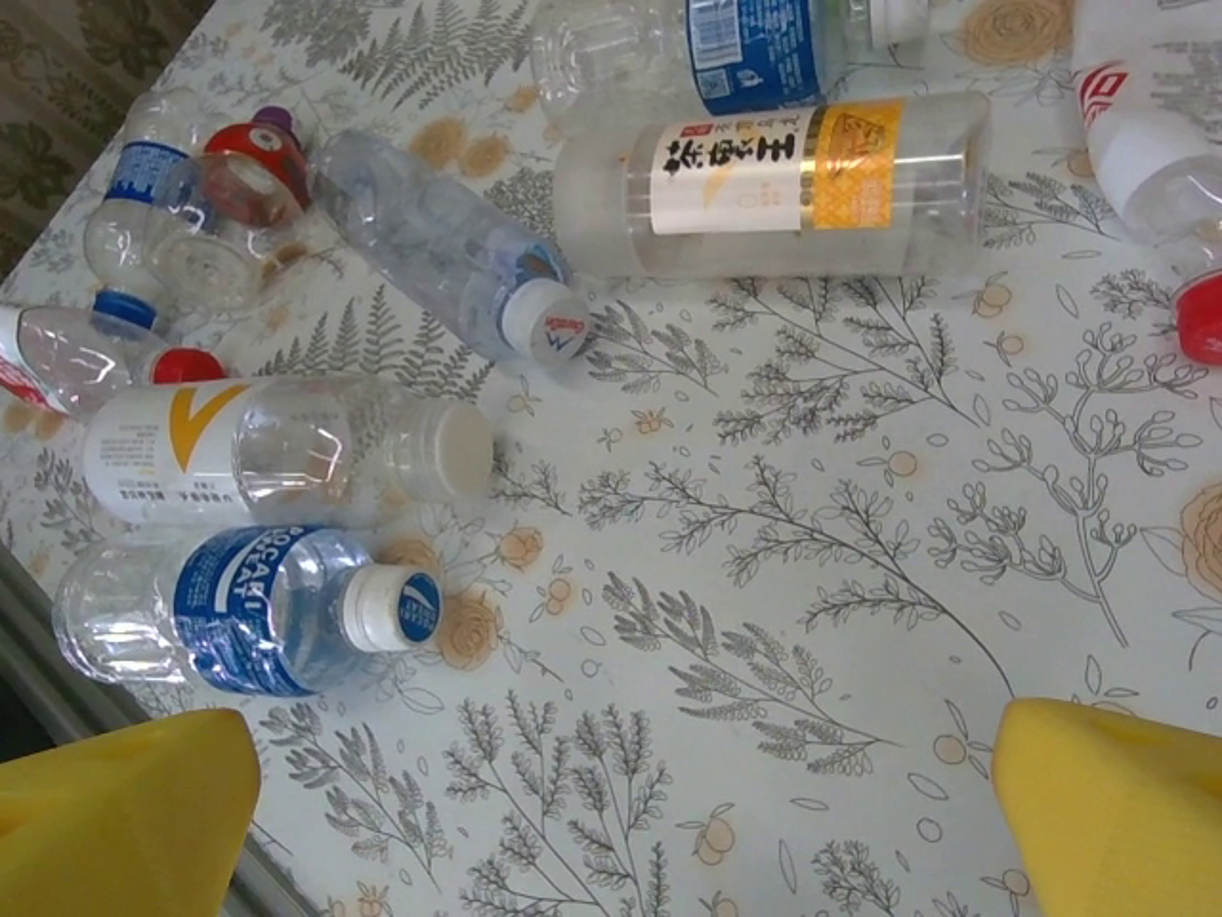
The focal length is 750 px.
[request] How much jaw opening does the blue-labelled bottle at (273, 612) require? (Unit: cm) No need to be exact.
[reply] 6 cm
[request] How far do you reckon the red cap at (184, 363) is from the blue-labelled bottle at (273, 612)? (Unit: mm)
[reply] 198 mm
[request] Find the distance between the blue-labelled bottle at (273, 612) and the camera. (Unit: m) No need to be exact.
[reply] 0.26 m
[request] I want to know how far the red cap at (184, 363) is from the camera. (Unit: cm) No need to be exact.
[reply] 39 cm
